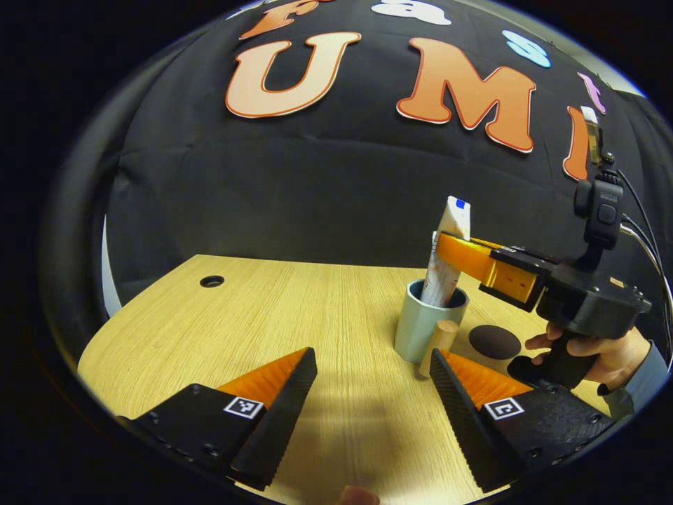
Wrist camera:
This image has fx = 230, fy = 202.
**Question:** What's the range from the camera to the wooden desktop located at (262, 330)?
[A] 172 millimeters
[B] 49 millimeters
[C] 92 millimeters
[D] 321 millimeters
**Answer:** [D] 321 millimeters

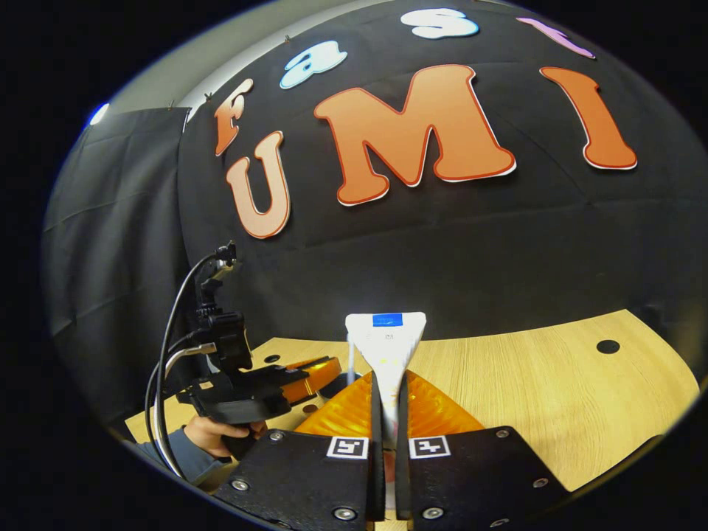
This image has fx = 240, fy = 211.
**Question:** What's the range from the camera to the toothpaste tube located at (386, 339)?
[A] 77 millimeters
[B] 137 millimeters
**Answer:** [B] 137 millimeters

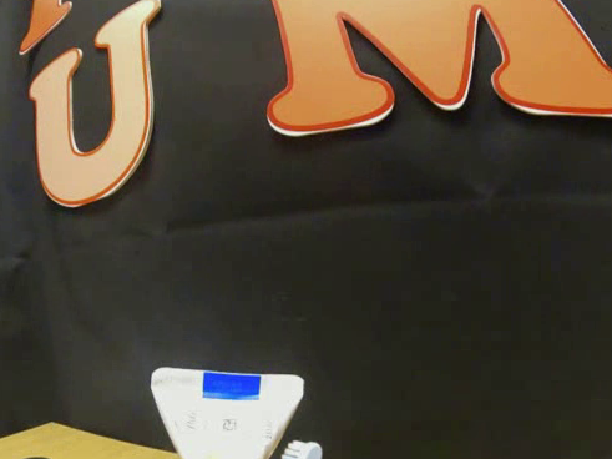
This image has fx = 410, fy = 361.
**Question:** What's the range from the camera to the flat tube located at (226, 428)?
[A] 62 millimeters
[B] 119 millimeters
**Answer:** [B] 119 millimeters

